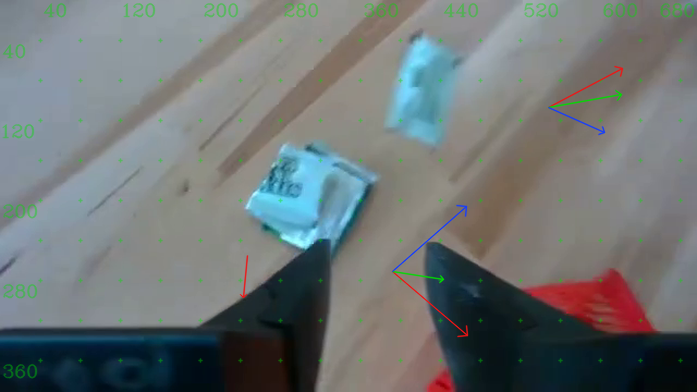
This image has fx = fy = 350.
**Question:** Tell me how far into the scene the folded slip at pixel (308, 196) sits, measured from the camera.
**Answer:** roughly 17.5cm

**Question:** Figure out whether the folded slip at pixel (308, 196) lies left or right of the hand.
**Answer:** left

